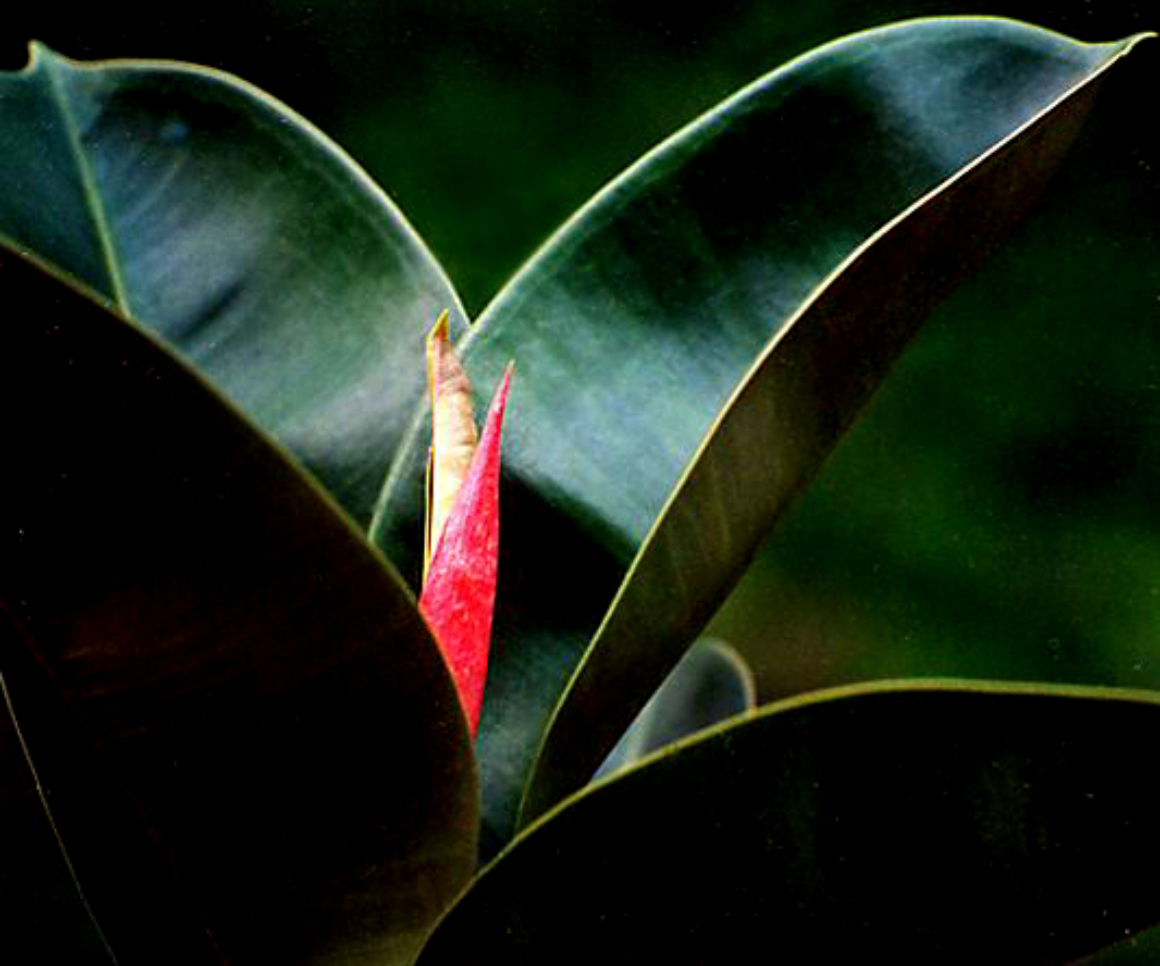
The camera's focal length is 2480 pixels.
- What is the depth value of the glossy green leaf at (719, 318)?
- In camera coordinates, the glossy green leaf at (719, 318) has a depth of 51.9 centimeters.
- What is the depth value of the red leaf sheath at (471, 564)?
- In camera coordinates, the red leaf sheath at (471, 564) has a depth of 44.7 centimeters.
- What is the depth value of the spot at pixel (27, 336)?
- In camera coordinates, the spot at pixel (27, 336) has a depth of 36.2 centimeters.
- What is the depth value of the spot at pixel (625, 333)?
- In camera coordinates, the spot at pixel (625, 333) has a depth of 52.2 centimeters.
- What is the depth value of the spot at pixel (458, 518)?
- In camera coordinates, the spot at pixel (458, 518) has a depth of 44.5 centimeters.
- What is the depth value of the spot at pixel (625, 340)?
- In camera coordinates, the spot at pixel (625, 340) has a depth of 52.2 centimeters.
